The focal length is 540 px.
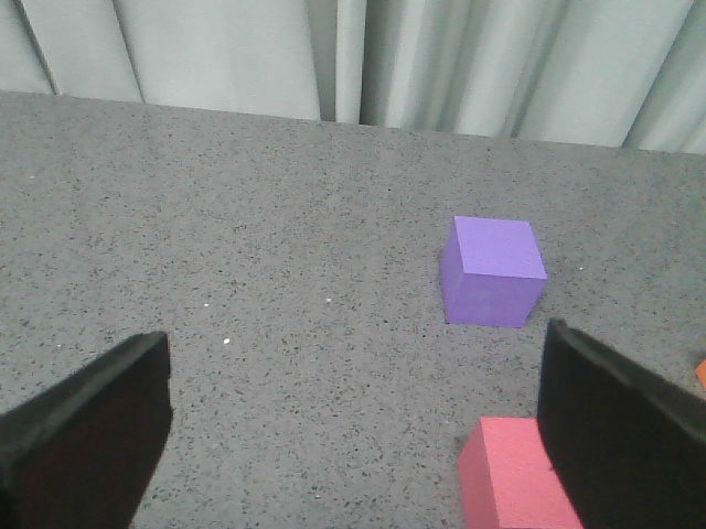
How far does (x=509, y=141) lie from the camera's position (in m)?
0.620

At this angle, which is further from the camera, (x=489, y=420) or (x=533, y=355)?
(x=533, y=355)

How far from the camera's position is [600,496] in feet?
0.299

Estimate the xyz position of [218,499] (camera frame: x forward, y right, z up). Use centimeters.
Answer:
(32.4, -8.0, -15.2)

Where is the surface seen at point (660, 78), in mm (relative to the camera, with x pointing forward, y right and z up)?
(578, 322, 172)

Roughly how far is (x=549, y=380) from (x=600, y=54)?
0.525m

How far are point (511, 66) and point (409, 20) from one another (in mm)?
117

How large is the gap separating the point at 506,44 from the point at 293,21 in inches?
8.39

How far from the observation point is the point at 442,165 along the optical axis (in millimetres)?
576

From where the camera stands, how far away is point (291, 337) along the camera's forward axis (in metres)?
0.408

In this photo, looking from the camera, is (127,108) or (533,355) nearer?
(533,355)

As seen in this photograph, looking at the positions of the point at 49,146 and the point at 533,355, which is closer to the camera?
the point at 533,355

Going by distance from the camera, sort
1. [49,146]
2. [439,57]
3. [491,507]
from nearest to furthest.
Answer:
[491,507]
[49,146]
[439,57]

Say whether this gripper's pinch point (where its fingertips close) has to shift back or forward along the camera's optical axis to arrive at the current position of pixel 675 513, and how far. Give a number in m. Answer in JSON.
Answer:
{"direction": "back", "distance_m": 0.046}

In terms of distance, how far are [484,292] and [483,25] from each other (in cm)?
29.9

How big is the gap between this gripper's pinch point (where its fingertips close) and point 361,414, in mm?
267

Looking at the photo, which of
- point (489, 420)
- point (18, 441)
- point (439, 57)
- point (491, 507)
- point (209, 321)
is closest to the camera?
point (18, 441)

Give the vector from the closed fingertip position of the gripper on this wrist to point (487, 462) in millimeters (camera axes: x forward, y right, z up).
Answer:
(181, 73, -87)

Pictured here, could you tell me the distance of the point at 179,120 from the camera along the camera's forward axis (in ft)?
1.934

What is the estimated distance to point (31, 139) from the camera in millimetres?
545

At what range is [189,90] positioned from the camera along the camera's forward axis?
60.3cm

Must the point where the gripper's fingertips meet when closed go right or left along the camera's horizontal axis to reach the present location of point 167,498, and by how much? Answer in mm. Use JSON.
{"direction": "left", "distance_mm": 109}

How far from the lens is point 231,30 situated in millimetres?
550

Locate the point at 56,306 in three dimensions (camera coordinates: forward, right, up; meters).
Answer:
(0.410, -0.222, -0.049)

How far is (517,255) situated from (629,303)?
13.0cm

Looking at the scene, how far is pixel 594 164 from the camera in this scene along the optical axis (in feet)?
1.972

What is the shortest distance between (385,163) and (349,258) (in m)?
0.144
